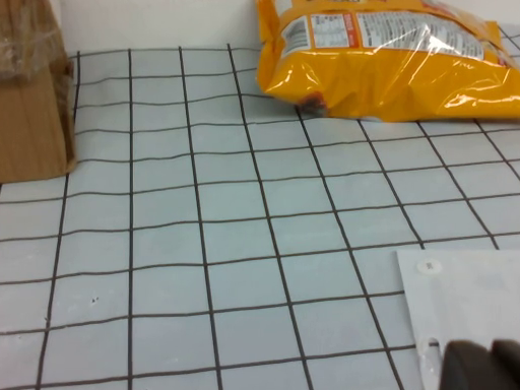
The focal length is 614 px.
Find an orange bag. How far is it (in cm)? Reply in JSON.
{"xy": [396, 51], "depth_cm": 50.4}
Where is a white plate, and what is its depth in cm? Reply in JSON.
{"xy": [497, 292], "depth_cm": 39.8}
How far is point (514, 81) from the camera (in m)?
0.534
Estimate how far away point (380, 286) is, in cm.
40.0
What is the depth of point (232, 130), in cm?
53.0
